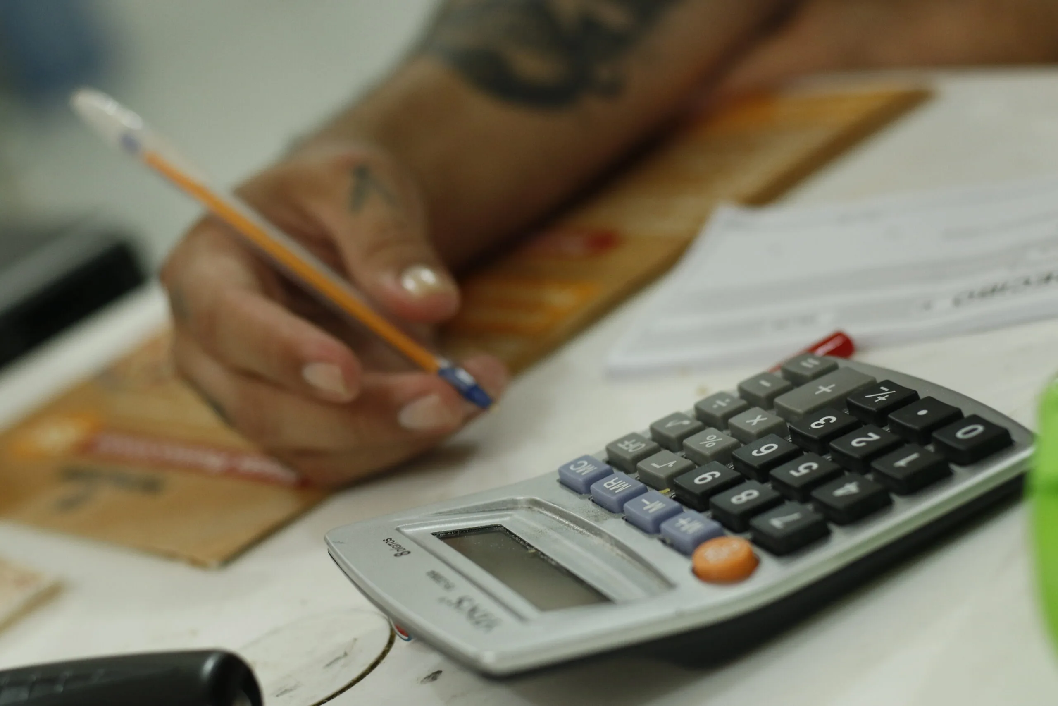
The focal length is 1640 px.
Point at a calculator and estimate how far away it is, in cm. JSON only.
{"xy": [691, 523], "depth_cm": 36.5}
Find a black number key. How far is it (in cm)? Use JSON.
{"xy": [910, 469], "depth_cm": 36.0}
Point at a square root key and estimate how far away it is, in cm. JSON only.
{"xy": [662, 469], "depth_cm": 39.0}
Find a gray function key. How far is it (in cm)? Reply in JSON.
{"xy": [821, 393], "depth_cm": 40.1}
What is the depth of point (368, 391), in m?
0.507
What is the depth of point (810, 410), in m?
0.394
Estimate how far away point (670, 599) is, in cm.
34.7
